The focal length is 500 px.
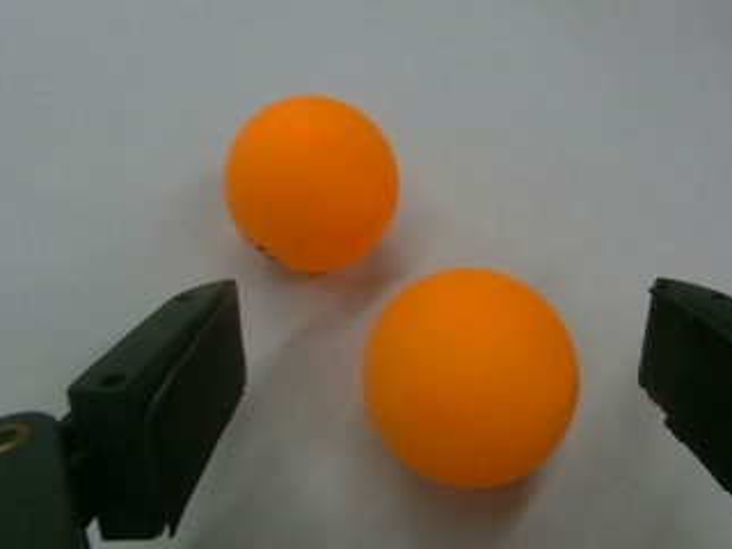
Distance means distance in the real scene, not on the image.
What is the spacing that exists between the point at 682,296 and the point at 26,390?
0.429 ft

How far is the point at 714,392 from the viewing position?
72mm

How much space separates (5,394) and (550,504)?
0.117 m

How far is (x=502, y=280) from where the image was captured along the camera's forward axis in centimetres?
9.0

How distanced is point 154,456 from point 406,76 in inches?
6.12

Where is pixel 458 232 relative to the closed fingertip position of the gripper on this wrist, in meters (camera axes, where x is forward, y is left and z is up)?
(0.028, -0.011, 0.020)

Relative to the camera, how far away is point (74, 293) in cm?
12.2

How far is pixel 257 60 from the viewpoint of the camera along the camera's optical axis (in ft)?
0.582

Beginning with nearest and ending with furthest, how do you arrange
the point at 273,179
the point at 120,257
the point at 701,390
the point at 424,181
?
the point at 701,390 < the point at 273,179 < the point at 120,257 < the point at 424,181

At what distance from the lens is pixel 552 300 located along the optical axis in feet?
0.428

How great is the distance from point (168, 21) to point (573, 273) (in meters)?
0.168

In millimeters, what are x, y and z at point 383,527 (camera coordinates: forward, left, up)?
(98, -4, -50)

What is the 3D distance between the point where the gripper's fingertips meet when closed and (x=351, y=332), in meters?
0.022

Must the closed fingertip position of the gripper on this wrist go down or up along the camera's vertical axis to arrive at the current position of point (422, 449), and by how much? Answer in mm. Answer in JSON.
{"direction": "down", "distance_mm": 22}

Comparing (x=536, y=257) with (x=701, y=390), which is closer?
(x=701, y=390)

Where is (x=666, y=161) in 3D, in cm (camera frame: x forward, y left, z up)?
(16.5, -10.4, 3.9)

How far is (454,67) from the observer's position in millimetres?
185

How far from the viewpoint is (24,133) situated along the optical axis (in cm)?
15.0

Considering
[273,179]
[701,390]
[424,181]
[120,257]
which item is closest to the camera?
[701,390]

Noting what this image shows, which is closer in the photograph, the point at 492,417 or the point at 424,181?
the point at 492,417

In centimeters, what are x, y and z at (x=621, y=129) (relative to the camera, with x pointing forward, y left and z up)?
(17.3, -9.1, 5.2)

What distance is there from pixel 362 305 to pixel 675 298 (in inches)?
2.74

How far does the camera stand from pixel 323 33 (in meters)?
0.190

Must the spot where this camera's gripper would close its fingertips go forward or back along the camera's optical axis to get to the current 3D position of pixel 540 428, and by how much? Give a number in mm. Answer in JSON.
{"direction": "back", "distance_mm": 31}

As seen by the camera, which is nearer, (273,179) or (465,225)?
(273,179)

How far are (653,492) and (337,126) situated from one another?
105 mm

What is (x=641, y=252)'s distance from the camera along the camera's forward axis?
14.2 cm
